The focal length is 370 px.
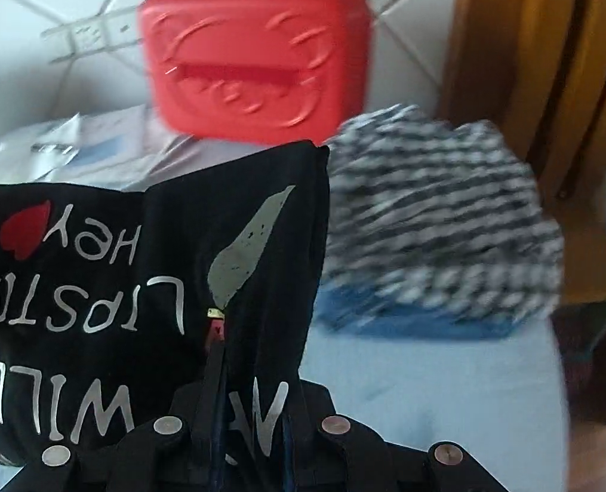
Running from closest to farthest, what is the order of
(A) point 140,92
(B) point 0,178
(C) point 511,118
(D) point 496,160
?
(D) point 496,160 < (B) point 0,178 < (C) point 511,118 < (A) point 140,92

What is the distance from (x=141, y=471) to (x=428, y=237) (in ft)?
0.793

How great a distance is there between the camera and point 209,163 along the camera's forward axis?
0.466 m

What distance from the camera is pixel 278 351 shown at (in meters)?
0.102

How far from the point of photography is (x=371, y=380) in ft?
0.924

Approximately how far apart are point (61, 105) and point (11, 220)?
76.7 centimetres

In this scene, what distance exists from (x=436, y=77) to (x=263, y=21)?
0.444 meters

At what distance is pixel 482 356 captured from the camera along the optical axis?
11.46 inches

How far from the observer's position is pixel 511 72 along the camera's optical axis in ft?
1.753

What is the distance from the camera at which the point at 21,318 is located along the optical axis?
11.5 centimetres

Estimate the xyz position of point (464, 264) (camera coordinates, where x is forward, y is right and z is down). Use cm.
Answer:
(24.7, 11.7, 1.3)

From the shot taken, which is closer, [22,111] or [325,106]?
[325,106]

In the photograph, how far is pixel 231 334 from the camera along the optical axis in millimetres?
110

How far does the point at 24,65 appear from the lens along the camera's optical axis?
58.4cm

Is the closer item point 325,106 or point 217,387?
point 217,387

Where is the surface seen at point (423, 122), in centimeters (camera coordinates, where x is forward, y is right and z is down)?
(33.2, 12.0, -11.9)

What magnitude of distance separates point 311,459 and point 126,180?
0.462 m

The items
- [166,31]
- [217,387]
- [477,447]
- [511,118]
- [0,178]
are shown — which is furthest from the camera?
[511,118]

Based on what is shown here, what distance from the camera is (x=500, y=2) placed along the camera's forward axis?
44.2cm

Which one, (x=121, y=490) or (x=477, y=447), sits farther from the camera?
(x=477, y=447)

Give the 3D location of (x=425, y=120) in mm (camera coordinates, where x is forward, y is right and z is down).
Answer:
(334, 124, -123)

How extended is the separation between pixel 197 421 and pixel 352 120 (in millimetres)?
320

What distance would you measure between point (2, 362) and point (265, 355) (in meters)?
0.106
